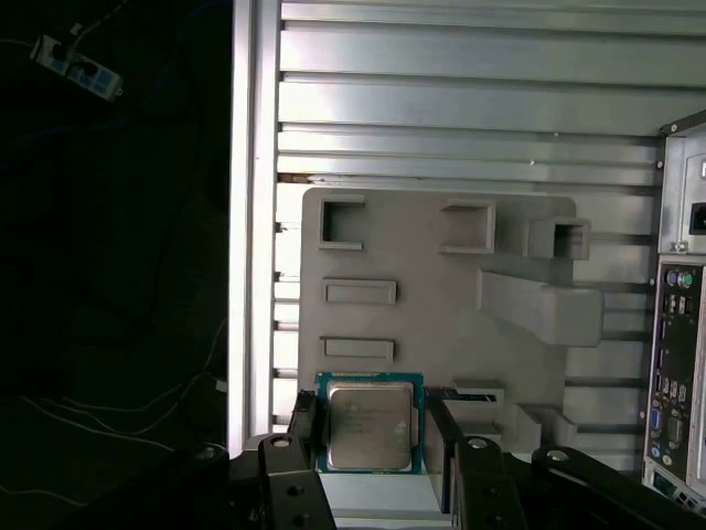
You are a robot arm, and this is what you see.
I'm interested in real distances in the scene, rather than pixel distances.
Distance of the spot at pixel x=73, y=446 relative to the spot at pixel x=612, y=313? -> 1425 mm.
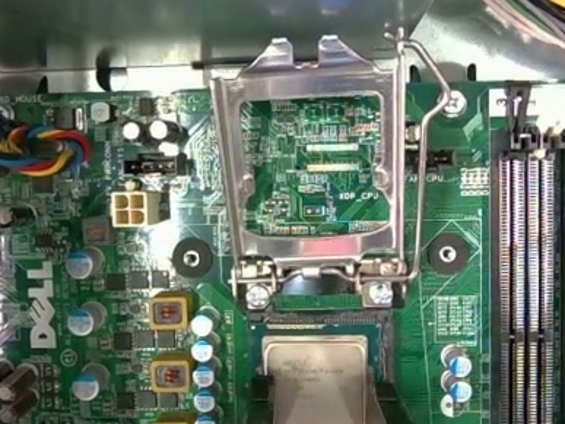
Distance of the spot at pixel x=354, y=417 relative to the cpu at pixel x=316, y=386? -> 14 mm.
